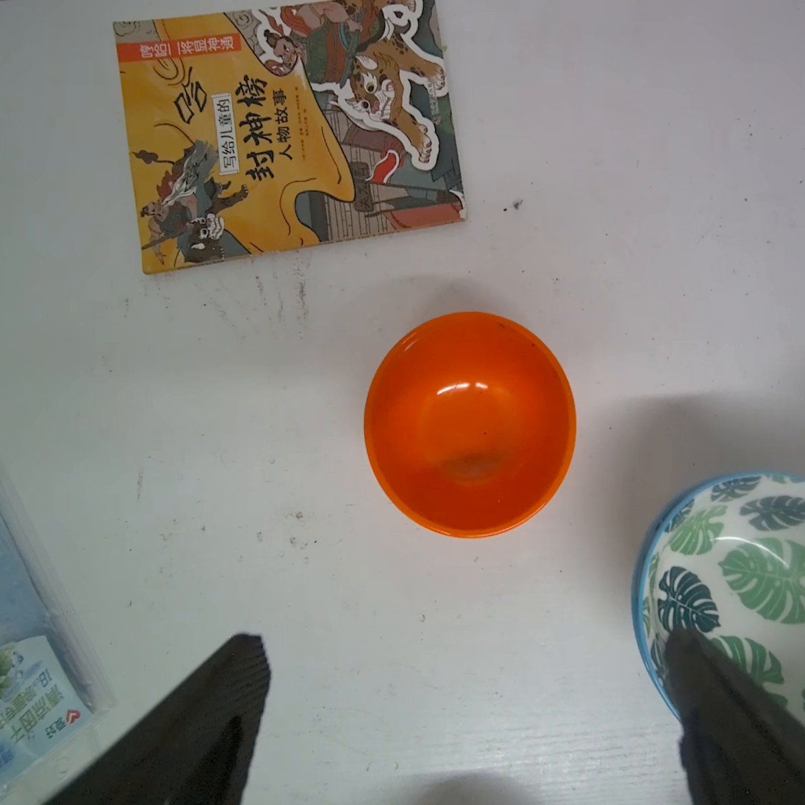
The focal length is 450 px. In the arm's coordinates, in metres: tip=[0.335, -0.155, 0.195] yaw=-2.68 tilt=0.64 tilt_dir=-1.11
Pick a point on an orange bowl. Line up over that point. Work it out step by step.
Orange bowl: pixel (468, 414)
Where the gripper would land: (467, 540)
Gap right in the picture: about 0.001 m
Gap up in the picture: about 0.072 m
Picture right, in the arm's axes = (cos(yaw), sin(yaw)) = (cos(-2.68), sin(-2.68)) = (-0.895, -0.445)
Picture up, in the arm's axes = (-sin(yaw), cos(yaw)) = (0.445, -0.895)
Move = gap right * picture right + gap up * picture up = 0.001 * (-0.895, -0.445) + 0.072 * (0.445, -0.895) = (0.031, -0.065) m
Target = tip + move = (0.335, -0.155) + (0.031, -0.065) = (0.366, -0.220) m
Length of the move = sqrt(0.031^2 + (-0.065)^2) = 0.072 m
Lined up before moving (within 0.02 m)? 0.072 >= 0.02, so no
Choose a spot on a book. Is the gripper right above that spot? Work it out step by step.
Book: pixel (294, 143)
Where the gripper would land: (467, 540)
Gap right in the picture: about -0.123 m
Gap up in the picture: about 0.256 m
Picture right, in the arm's axes = (cos(yaw), sin(yaw)) = (cos(-2.68), sin(-2.68)) = (-0.895, -0.445)
Picture up, in the arm's axes = (-sin(yaw), cos(yaw)) = (0.445, -0.895)
Move = gap right * picture right + gap up * picture up = -0.123 * (-0.895, -0.445) + 0.256 * (0.445, -0.895) = (0.224, -0.174) m
Target = tip + move = (0.335, -0.155) + (0.224, -0.174) = (0.559, -0.329) m
Length of the move = sqrt(0.224^2 + (-0.174)^2) = 0.284 m
Lined up (within 0.02 m)? 0.284 >= 0.02, so no
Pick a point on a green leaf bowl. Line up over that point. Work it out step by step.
Green leaf bowl: pixel (767, 565)
Where the gripper would land: (467, 540)
Gap right in the picture: about 0.166 m
Gap up in the picture: about -0.009 m
Picture right, in the arm's axes = (cos(yaw), sin(yaw)) = (cos(-2.68), sin(-2.68)) = (-0.895, -0.445)
Picture up, in the arm's axes = (-sin(yaw), cos(yaw)) = (0.445, -0.895)
Move = gap right * picture right + gap up * picture up = 0.166 * (-0.895, -0.445) + (-0.009) * (0.445, -0.895) = (-0.153, -0.066) m
Target = tip + move = (0.335, -0.155) + (-0.153, -0.066) = (0.182, -0.221) m
Length of the move = sqrt((-0.153)^2 + (-0.066)^2) = 0.167 m
Lined up before moving (within 0.02 m)? 0.167 >= 0.02, so no
